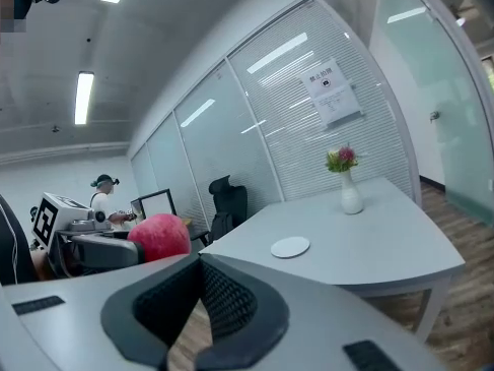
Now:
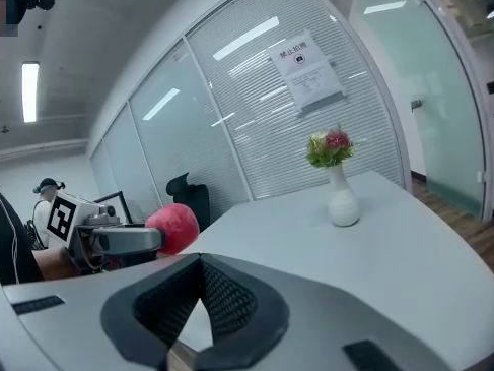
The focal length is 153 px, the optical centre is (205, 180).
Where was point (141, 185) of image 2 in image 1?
[184, 184]
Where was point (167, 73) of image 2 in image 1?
[211, 89]
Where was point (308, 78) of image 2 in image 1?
[333, 100]
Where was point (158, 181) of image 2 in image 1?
[200, 181]
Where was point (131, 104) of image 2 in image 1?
[176, 113]
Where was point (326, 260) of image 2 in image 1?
[336, 231]
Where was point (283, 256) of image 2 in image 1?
[308, 231]
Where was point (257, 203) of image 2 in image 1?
[286, 204]
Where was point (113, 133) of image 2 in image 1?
[157, 138]
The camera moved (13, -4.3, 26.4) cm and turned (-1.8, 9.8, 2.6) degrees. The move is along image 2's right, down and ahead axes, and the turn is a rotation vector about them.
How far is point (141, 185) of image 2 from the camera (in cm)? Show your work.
In image 1: (184, 184)
Lens distortion: small
Corrected for the turn = (184, 184) rotated by (1.8, -9.8, -2.6) degrees = (157, 181)
Shift in x = 157 − 141 = 16 px
Pixels from centre = 157 − 205 = -48 px
Depth = (focal length × move right − pixels from centre × move ahead) / shift = (153 × 13 − (-48) × 26.4) / 16 = (1989 − (-1267.2)) / 16 = 3256.2 / 16 = 203.5 cm
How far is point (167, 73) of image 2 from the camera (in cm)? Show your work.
In image 1: (211, 89)
Lens distortion: too large to triangulate
Depth ≈ 137.1 cm
